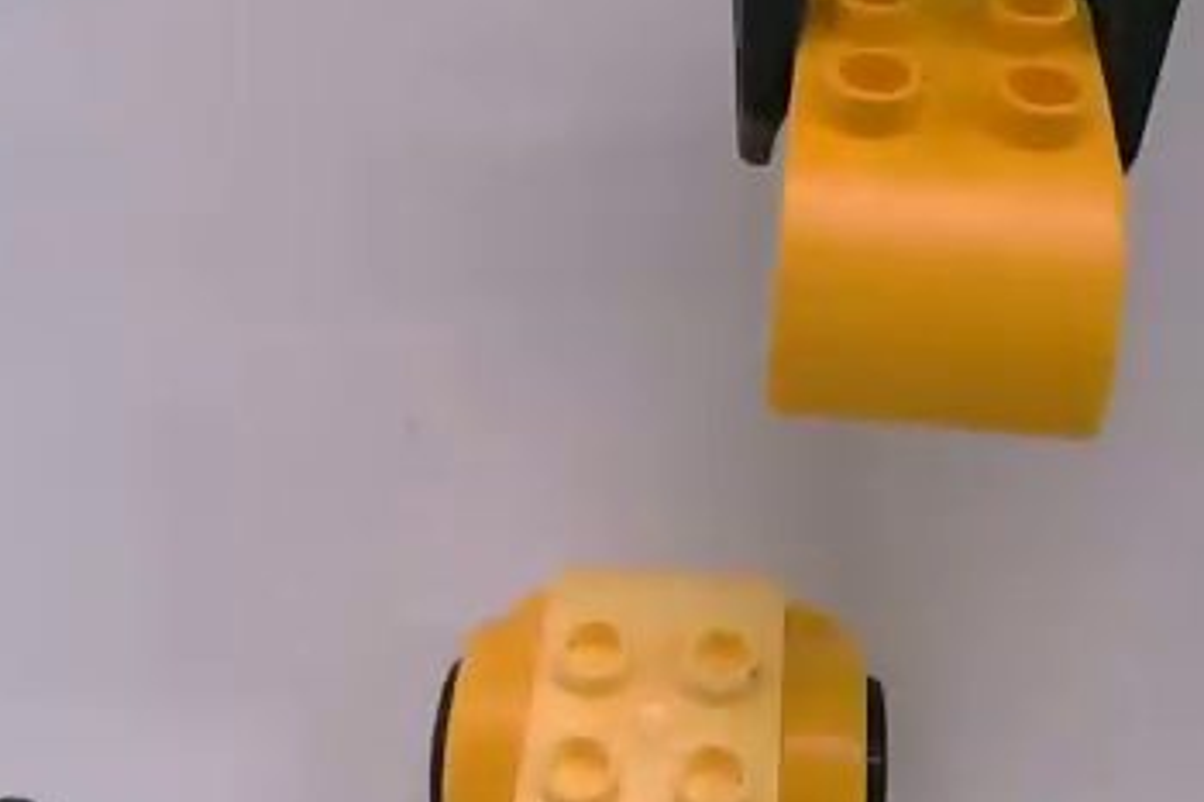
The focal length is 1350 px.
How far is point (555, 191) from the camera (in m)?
0.298
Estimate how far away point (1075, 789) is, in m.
0.203
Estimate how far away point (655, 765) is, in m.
0.161
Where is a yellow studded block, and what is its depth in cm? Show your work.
Position in the image: (954, 187)
Endpoints: (786, 187), (1122, 213)
Apparent size = sqrt((1122 - 786)**2 + (213 - 187)**2) = 337 px
Real size ~ 3.0 cm
Distance from the camera = focal length * real size / apparent size = 1350 * 3.0 / 337 = 12.0 cm
